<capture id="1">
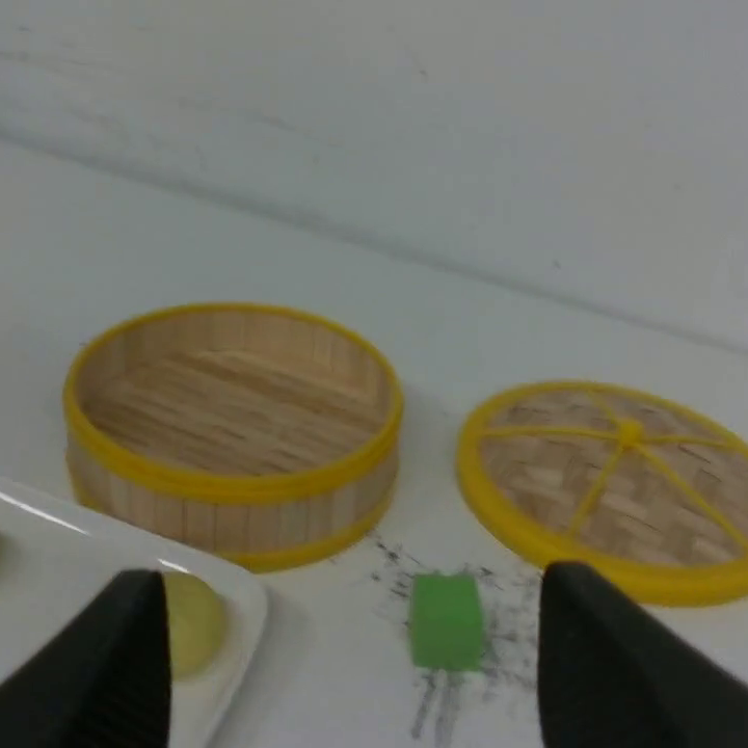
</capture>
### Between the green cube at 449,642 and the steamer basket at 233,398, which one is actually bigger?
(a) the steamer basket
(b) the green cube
a

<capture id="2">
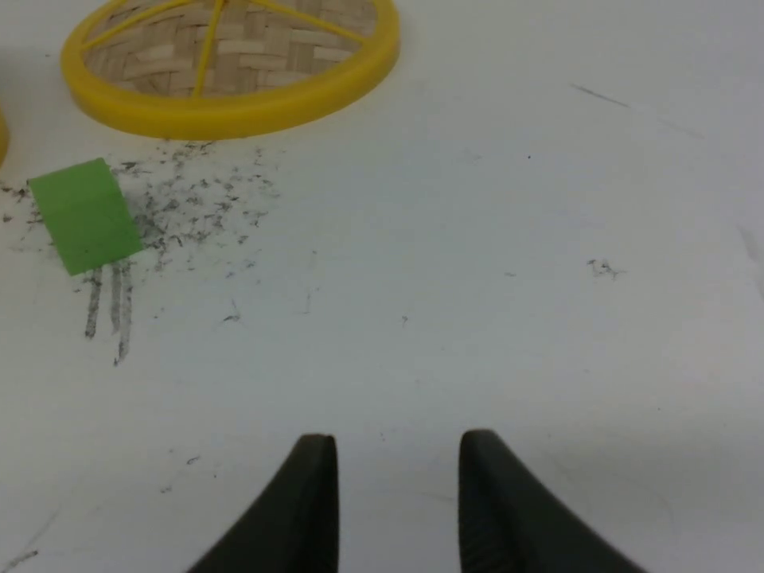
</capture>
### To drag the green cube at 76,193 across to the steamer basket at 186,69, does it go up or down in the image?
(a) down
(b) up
b

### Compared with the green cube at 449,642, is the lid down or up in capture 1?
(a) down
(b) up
b

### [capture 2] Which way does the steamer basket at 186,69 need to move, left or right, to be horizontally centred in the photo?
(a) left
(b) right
b

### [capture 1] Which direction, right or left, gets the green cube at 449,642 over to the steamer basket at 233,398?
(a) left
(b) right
a

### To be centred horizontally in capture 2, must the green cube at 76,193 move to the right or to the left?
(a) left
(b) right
b

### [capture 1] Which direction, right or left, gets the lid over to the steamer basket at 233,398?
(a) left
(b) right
a

